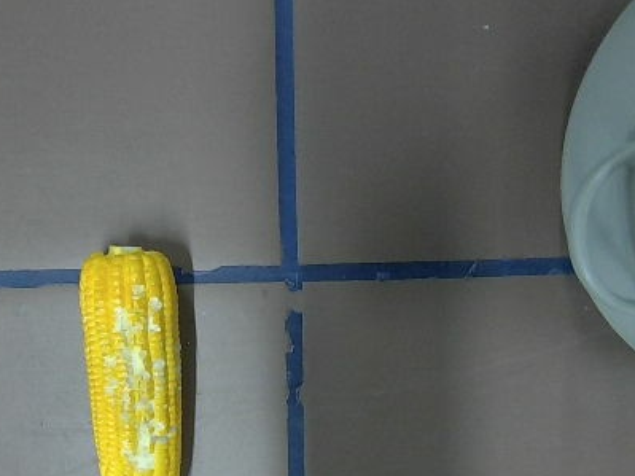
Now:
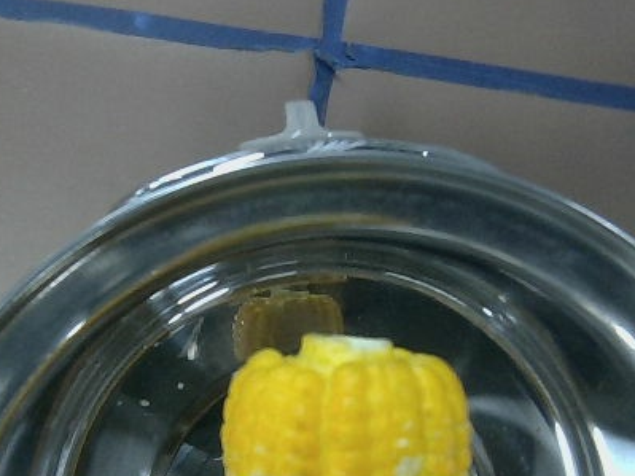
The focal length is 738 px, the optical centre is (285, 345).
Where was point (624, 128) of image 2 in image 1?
out of view
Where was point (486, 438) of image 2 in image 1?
out of view
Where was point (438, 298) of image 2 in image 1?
out of view
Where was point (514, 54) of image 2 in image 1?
out of view
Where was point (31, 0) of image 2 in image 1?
out of view
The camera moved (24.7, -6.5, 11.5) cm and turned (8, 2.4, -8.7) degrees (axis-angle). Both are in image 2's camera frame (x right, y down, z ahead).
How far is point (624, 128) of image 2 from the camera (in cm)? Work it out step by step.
Same point in image 1: out of view, so can't triangulate
Depth ≈ 31.5 cm
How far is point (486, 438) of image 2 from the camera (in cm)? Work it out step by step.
Same point in image 1: out of view, so can't triangulate
Depth ≈ 26.9 cm
